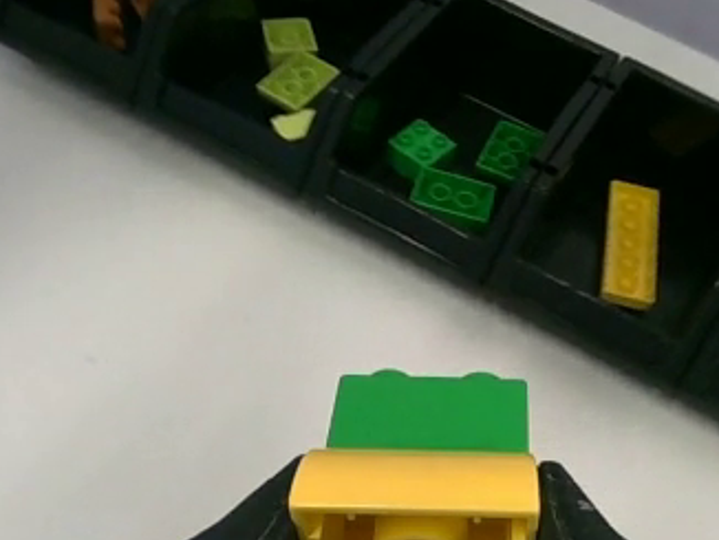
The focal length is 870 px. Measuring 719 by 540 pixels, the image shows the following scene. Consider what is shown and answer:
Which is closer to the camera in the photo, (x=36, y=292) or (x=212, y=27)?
(x=36, y=292)

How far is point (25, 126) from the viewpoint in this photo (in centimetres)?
57.3

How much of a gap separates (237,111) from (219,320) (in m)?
0.163

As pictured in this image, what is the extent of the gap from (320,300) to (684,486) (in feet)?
0.750

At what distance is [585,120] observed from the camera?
0.500 meters

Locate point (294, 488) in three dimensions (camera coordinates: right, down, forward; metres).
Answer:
(-0.009, 0.030, 0.118)

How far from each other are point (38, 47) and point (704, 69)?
476mm

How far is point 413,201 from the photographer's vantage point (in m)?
0.498

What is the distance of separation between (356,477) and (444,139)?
0.458m

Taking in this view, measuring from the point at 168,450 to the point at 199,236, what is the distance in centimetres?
14.1

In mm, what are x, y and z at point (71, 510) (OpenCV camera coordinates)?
(-137, 115, 416)

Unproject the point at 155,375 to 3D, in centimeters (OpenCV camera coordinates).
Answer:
(-10.7, 5.7, 46.6)

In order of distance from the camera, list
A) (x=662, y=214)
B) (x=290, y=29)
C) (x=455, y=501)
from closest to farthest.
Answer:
(x=455, y=501) → (x=662, y=214) → (x=290, y=29)

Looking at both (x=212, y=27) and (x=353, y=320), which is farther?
(x=212, y=27)

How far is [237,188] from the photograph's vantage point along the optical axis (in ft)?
1.814

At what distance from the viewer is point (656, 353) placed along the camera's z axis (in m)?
0.450

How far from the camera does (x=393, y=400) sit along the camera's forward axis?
135 mm

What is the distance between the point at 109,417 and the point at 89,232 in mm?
125

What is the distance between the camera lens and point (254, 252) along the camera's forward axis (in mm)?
523

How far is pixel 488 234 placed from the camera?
0.475 m

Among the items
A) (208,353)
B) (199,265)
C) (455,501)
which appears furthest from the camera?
(199,265)

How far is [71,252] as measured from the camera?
0.514 meters
